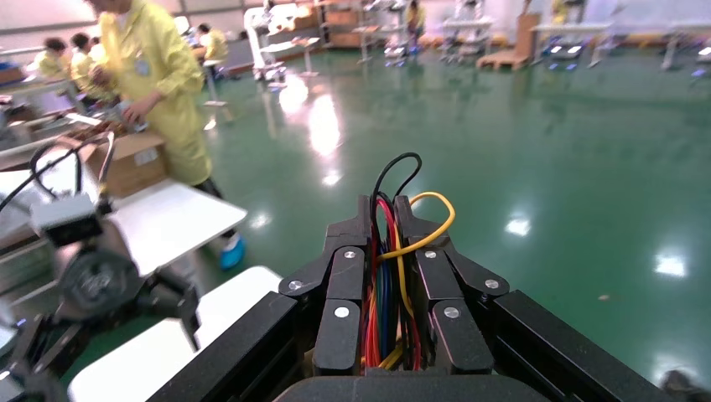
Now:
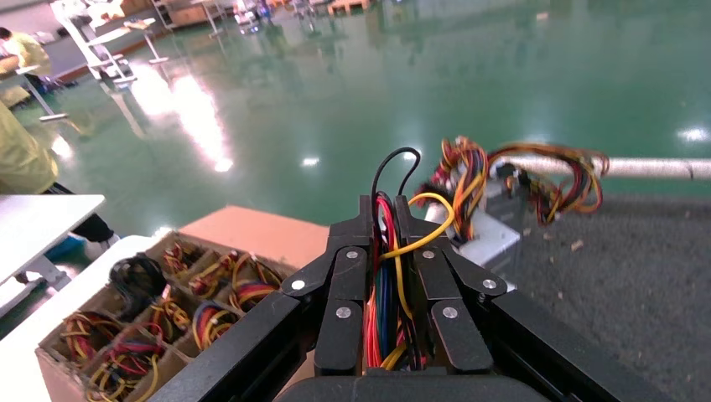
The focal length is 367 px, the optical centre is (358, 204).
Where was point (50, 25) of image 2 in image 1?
[238, 27]
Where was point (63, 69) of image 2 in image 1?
[234, 64]
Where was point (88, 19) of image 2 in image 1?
[267, 31]
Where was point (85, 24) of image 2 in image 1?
[263, 34]
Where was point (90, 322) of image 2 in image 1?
out of view
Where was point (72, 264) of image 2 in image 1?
hidden
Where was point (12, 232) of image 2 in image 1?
[169, 222]
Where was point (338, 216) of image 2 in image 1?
hidden
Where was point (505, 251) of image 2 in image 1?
out of view
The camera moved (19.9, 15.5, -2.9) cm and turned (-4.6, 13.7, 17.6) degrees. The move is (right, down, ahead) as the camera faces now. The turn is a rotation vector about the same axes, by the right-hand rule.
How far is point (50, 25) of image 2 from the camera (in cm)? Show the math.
In image 1: (238, 27)
Lens distortion: small
With the camera's turn undone = (238, 27) rotated by (4.6, -13.7, -17.6) degrees = (58, 30)
Parallax in x = 58 - 50 = 8 px, too small to triangulate
Depth ~ 591.3 cm
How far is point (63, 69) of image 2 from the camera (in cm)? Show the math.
In image 1: (234, 64)
Lens distortion: small
With the camera's turn undone = (234, 64) rotated by (4.6, -13.7, -17.6) degrees = (70, 74)
Parallax in x = 70 - 63 = 7 px, too small to triangulate
Depth ~ 625.0 cm
